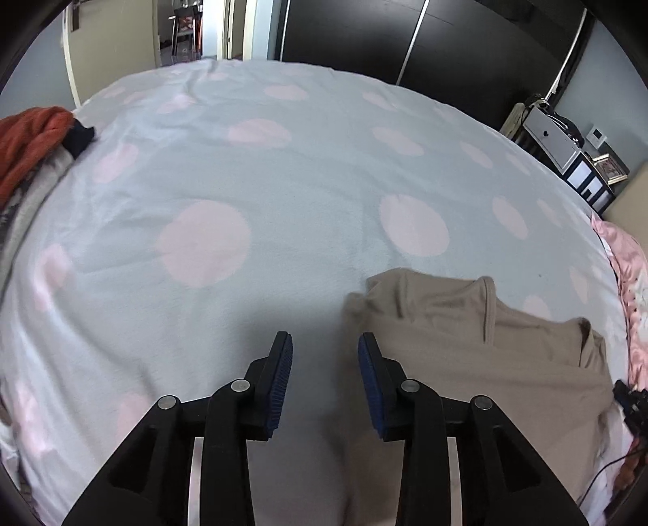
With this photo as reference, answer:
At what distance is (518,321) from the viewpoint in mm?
152

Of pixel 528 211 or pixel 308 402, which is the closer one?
pixel 308 402

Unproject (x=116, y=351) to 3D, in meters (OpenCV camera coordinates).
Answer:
(-0.148, 0.058, 0.126)

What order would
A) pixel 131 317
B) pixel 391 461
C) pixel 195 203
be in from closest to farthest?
1. pixel 391 461
2. pixel 131 317
3. pixel 195 203

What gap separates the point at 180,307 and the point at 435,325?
17.0 centimetres

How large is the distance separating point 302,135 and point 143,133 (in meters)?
0.23

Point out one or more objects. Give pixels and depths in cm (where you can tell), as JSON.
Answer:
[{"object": "shelf", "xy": [567, 145]}, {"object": "beige garment", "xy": [487, 356], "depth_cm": 13.9}]

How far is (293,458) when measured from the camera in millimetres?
108

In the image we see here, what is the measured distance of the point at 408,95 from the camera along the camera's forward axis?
335mm

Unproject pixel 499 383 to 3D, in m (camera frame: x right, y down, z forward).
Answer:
(0.124, 0.080, 0.129)

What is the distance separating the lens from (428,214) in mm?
196

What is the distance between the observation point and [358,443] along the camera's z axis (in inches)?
4.47

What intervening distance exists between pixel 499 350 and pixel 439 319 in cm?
5.9

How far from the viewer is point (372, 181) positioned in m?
0.21

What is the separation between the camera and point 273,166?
0.21 metres

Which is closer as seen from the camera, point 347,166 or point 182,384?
point 182,384

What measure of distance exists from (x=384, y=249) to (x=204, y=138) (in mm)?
240

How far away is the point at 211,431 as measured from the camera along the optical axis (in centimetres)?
5.4
